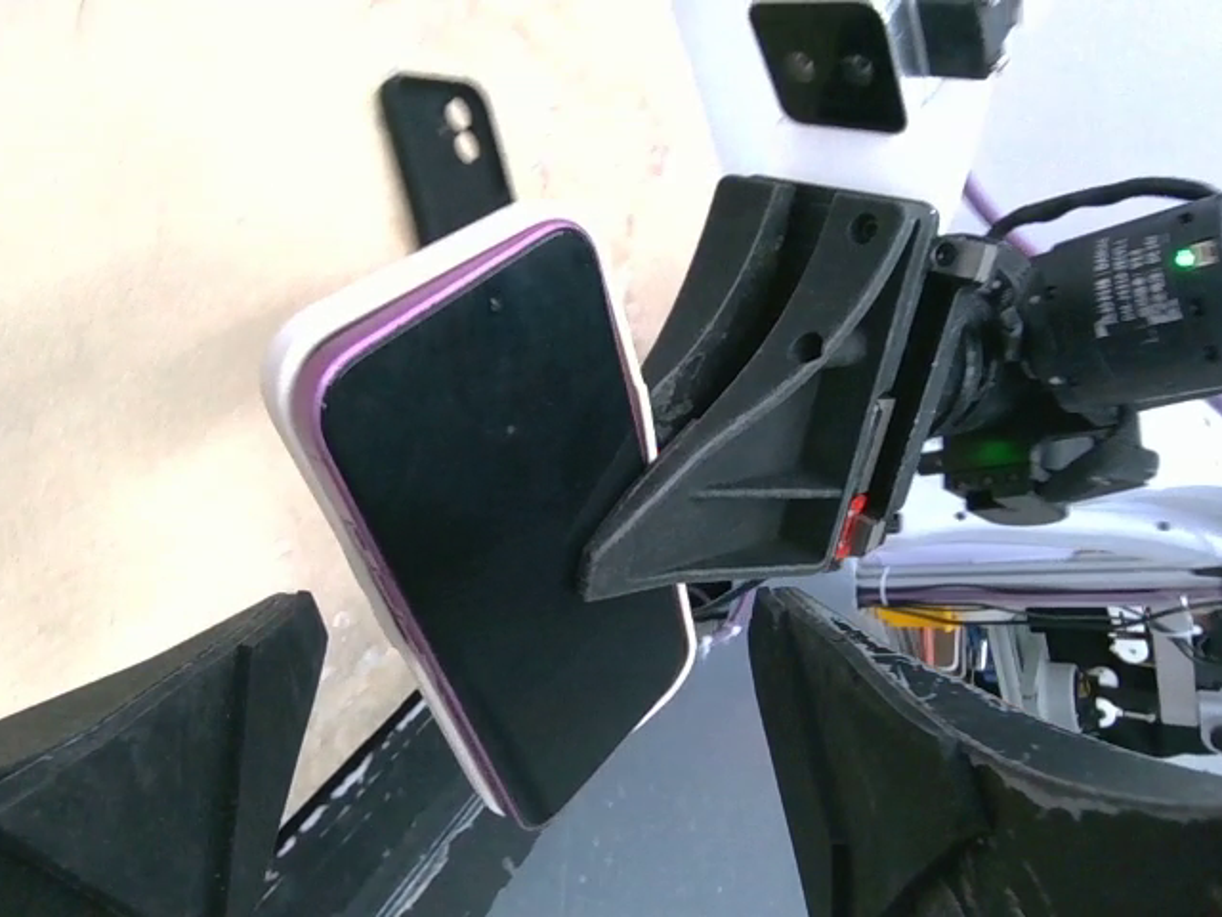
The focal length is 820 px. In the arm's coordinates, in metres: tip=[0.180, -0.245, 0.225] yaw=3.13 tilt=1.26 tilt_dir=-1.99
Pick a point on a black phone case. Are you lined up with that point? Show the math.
Black phone case: pixel (459, 191)
Going straight down, the gripper lands at: (438, 610)
Gap right in the picture ≈ 0.155 m
Gap up in the picture ≈ 0.236 m
Picture right, in the arm's axes = (cos(yaw), sin(yaw)) = (cos(3.13), sin(3.13)) = (-1.000, 0.012)
Picture up, in the arm's axes = (-sin(yaw), cos(yaw)) = (-0.012, -1.000)
Move = gap right × picture right + gap up × picture up = 0.155 × (-1.000, 0.012) + 0.236 × (-0.012, -1.000) = (-0.158, -0.234) m
Target = tip + move = (0.180, -0.245) + (-0.158, -0.234) = (0.022, -0.479) m
Length of the move = √((-0.158)² + (-0.234)²) = 0.282 m
Lined up (within 0.02 m)? 0.282 ≥ 0.02, so no
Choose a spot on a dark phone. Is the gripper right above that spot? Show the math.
Dark phone: pixel (482, 440)
Going straight down, the gripper lands at: (438, 610)
Gap right in the picture ≈ -0.004 m
Gap up in the picture ≈ 0.032 m
Picture right, in the arm's axes = (cos(yaw), sin(yaw)) = (cos(3.13), sin(3.13)) = (-1.000, 0.012)
Picture up, in the arm's axes = (-sin(yaw), cos(yaw)) = (-0.012, -1.000)
Move = gap right × picture right + gap up × picture up = -0.004 × (-1.000, 0.012) + 0.032 × (-0.012, -1.000) = (0.004, -0.032) m
Target = tip + move = (0.180, -0.245) + (0.004, -0.032) = (0.184, -0.277) m
Length of the move = √(0.004² + (-0.032)²) = 0.032 m
Lined up (within 0.02 m)? 0.032 ≥ 0.02, so no
